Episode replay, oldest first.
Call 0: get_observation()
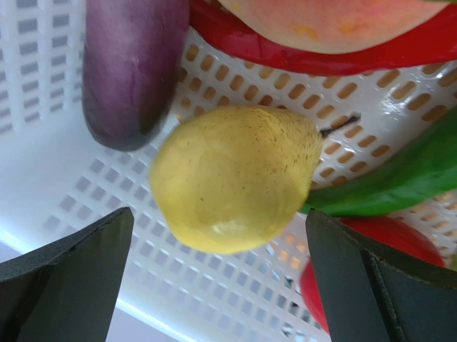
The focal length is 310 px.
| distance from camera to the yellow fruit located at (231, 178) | 0.127 m |
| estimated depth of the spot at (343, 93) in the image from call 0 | 0.157 m |
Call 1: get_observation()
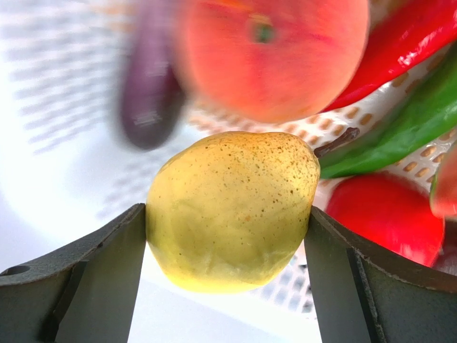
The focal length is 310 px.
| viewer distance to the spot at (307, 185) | 0.124 m |
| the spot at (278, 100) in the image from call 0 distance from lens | 0.172 m |
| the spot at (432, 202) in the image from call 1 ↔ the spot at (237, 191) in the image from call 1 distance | 0.114 m |
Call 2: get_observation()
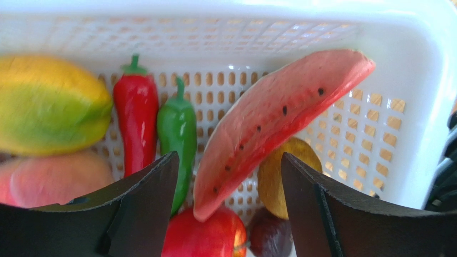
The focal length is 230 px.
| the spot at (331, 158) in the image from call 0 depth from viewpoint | 0.182 m |
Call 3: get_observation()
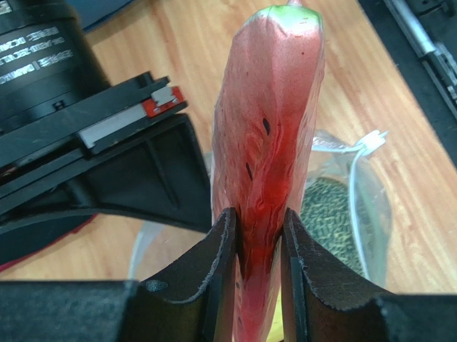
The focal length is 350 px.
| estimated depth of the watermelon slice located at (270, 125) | 0.110 m |
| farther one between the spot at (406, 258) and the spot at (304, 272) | The spot at (406, 258) |
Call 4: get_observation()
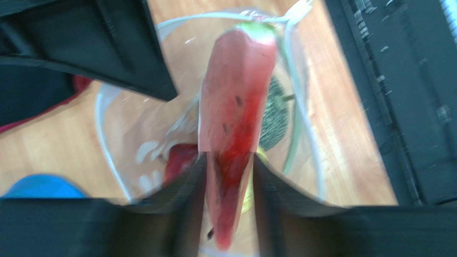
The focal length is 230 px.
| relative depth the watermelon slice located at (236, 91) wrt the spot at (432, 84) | -0.225 m |
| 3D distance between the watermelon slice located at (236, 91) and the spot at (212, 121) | 0.029 m |
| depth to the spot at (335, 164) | 0.364 m |
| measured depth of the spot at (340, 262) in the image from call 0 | 0.104 m |
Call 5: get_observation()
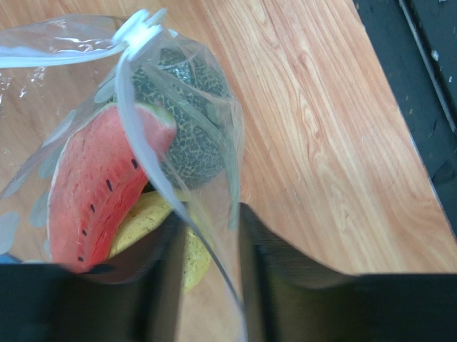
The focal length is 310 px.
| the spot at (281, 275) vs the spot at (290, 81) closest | The spot at (281, 275) |
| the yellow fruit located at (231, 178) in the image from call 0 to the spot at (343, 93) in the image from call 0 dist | 0.077 m |
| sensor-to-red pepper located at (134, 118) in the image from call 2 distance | 0.174 m |
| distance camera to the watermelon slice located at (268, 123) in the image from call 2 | 0.149 m |
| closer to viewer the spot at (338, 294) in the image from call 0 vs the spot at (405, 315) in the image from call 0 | The spot at (405, 315) in the image from call 0 |
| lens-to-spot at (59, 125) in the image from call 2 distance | 0.139 m |
